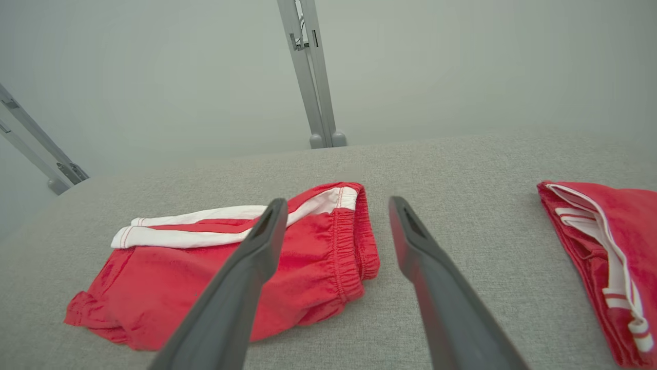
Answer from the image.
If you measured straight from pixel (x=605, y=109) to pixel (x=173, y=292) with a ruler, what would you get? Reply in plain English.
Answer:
About 95.2 cm.
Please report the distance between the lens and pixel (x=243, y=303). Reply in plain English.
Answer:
Around 6.6 cm.
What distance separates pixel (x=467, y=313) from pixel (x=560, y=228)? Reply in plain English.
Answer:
I'd say 27.0 cm.
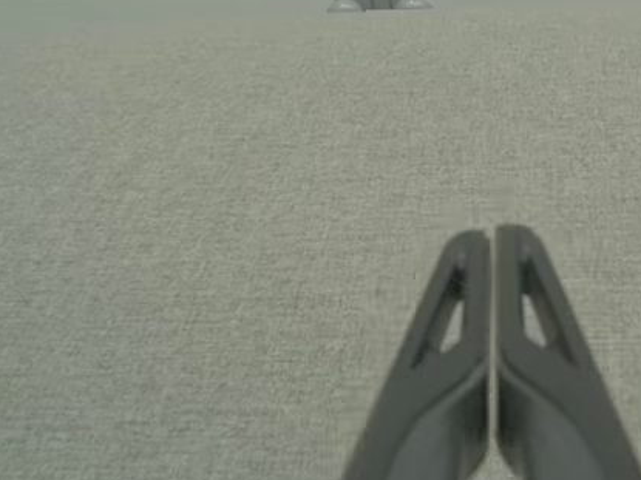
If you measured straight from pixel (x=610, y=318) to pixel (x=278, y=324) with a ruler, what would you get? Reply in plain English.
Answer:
About 10.8 cm.
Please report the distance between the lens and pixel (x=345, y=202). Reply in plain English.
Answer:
Around 29.7 cm.
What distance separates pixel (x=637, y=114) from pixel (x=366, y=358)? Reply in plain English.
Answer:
I'd say 16.5 cm.
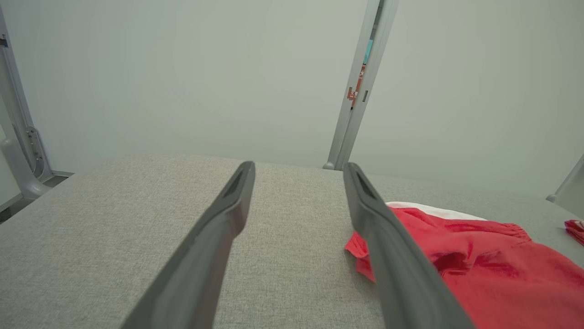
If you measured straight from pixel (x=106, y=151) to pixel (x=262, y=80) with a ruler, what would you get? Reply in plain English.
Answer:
About 57.4 cm.
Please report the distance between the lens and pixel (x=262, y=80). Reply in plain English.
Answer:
Around 65.3 cm.
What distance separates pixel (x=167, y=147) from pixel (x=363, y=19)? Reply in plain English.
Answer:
I'd say 70.3 cm.
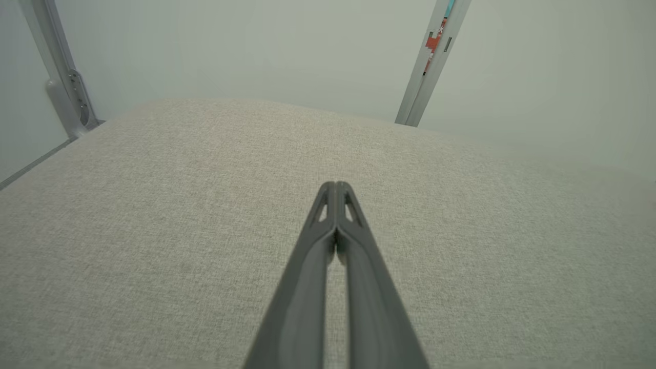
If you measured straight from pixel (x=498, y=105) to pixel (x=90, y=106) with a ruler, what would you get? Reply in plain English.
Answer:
About 125.6 cm.
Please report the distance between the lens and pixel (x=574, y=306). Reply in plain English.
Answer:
Around 20.0 cm.
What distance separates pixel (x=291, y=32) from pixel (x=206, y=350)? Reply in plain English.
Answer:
I'd say 68.1 cm.
